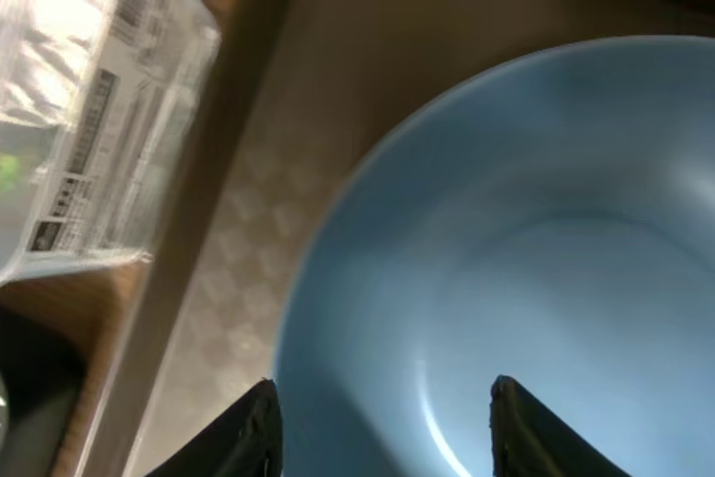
The lateral correction needed for the plate at [572, 244] is to the right.
The forward offset of the plate at [572, 244] from the gripper's fingertips along the tool axis is 82mm.
